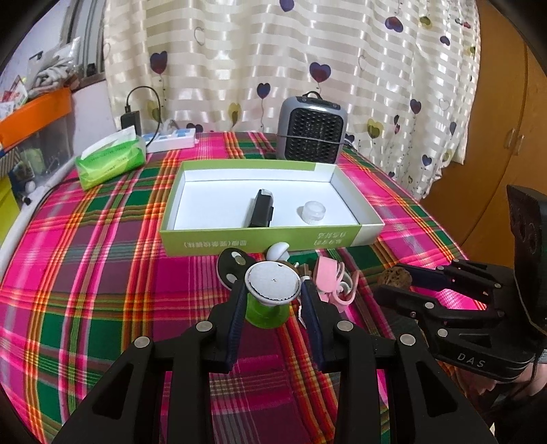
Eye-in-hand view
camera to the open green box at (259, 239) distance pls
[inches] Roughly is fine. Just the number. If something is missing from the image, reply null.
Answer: 8
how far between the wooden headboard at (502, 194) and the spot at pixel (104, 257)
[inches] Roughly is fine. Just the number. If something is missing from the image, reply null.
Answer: null
